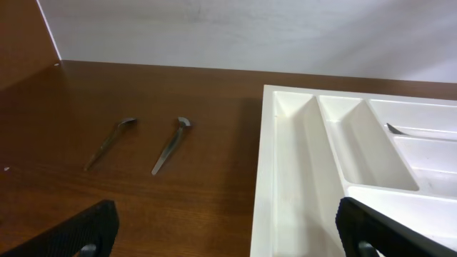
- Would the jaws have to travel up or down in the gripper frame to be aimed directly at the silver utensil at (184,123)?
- Shift down.
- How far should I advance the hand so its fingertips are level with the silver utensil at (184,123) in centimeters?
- Approximately 30.3 cm.
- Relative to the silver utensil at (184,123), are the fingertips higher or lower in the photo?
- In the photo, the fingertips appear lower than the silver utensil at (184,123).
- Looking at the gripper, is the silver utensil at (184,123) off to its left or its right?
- I'm going with left.
